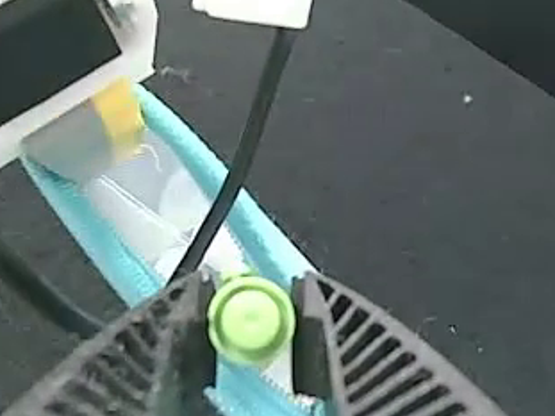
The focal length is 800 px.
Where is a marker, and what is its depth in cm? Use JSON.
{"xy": [248, 315], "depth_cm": 12.1}
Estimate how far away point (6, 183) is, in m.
0.383
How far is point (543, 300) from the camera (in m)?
0.392
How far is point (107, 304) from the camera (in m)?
0.348
